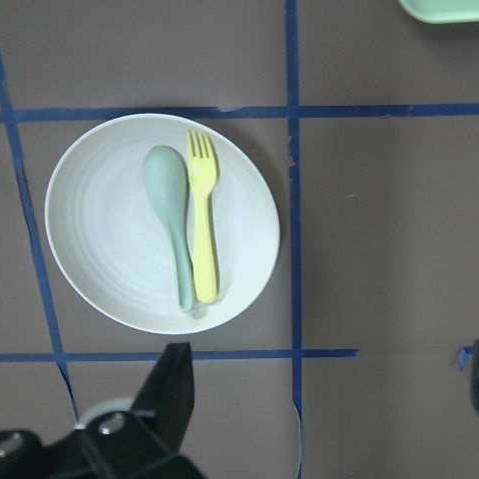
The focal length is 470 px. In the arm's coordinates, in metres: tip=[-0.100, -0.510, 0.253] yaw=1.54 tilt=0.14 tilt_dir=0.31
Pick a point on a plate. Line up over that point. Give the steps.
Plate: at (101, 250)
Spot straight below the gripper: (302, 181)
Gap right in the picture ≈ -0.185 m
Gap up in the picture ≈ -0.059 m
Picture right, in the arm's axes = (cos(yaw), sin(yaw)) = (cos(1.54), sin(1.54)) = (0.031, 1.000)
Picture up, in the arm's axes = (-sin(yaw), cos(yaw)) = (-1.000, 0.031)
Move = gap right × picture right + gap up × picture up = -0.185 × (0.031, 1.000) + (-0.059) × (-1.000, 0.031) = (0.053, -0.187) m
Target = tip + move = (-0.100, -0.510) + (0.053, -0.187) = (-0.047, -0.697) m
Distance to move = √(0.053² + (-0.187)²) = 0.194 m
Lined up to begin with (within 0.02 m)? 0.194 ≥ 0.02, so no
